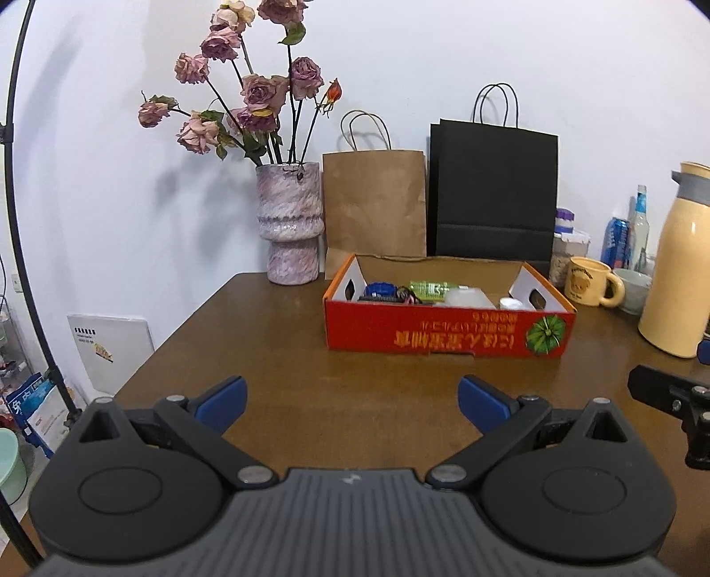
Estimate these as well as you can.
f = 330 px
From this vantage point, how far off is the rough mottled pink ceramic vase at <291, 221>? [meters] No need to be exact. -> Approx. 0.60 meters
From this vantage point, how far off is the glossy dark wooden table at <266, 337>? [meters] No need to be exact. -> Approx. 0.46 meters
From this vantage point, how far off is the red printed cardboard box at <448, 330>? [meters] No need to be exact. -> Approx. 0.39 meters
From this vantage point, how far off is the surface at <345, 484>? [meters] No need to be exact. -> Approx. 0.06 meters
From this vantage point, how far off is the surface at <76, 296>? [meters] No need to be exact. -> Approx. 0.84 meters
From this vantage point, how far off is the surface at <598, 431>? [meters] No need to be exact. -> Approx. 0.08 meters
Tell me which of the surface at <139, 136> and the surface at <500, 454> sits nearer to the lens. -> The surface at <500, 454>
How far does the surface at <333, 198> lie from the point of view of this shot? [meters] No need to be exact. -> Approx. 0.65 meters
